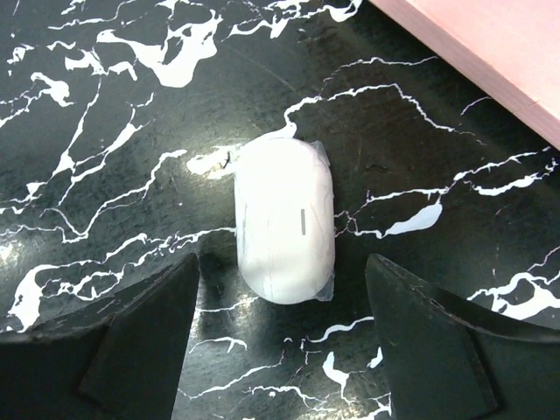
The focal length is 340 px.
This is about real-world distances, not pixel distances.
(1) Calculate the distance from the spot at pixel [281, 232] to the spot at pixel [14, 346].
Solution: roughly 0.096 m
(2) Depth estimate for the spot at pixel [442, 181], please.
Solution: 0.149 m or so.
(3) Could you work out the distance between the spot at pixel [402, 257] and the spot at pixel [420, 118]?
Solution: Around 0.061 m, point to point.
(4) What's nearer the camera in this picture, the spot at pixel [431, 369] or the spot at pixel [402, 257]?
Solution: I'd say the spot at pixel [431, 369].
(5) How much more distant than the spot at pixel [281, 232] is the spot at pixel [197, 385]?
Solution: Roughly 0.026 m.
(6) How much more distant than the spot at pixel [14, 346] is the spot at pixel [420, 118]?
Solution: Around 0.102 m, I think.
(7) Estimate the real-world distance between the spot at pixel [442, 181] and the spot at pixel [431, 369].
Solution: Around 0.093 m.
